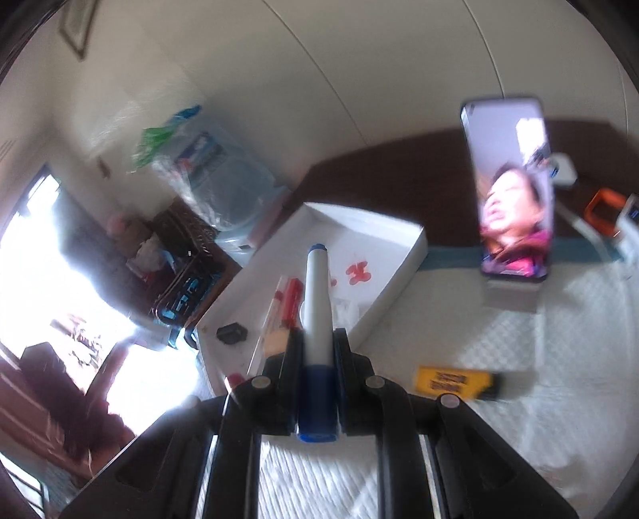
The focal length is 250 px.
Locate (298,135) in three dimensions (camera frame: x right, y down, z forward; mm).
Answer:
(-59, -396, 649)

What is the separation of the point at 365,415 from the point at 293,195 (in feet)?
1.919

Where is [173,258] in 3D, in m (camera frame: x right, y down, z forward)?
(-0.988, -0.073, 1.471)

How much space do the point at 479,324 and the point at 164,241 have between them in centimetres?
215.1

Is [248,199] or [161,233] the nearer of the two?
[248,199]

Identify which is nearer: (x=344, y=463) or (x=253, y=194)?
(x=344, y=463)

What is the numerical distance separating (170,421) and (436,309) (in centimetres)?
23.3

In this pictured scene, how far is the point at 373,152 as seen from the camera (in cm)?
51.8

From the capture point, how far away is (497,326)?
6.77 inches

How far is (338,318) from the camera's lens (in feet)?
0.927

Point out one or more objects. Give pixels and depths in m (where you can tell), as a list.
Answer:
- white marker [318, 304]: 0.126 m
- white box [403, 260]

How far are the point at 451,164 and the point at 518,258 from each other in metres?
0.248

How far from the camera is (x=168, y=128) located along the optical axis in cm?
52.1

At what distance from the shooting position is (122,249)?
184.9cm

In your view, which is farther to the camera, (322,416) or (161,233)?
(161,233)

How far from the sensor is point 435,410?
0.206 ft

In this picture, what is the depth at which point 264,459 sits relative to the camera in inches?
8.12

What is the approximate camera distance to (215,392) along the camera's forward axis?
0.263 meters
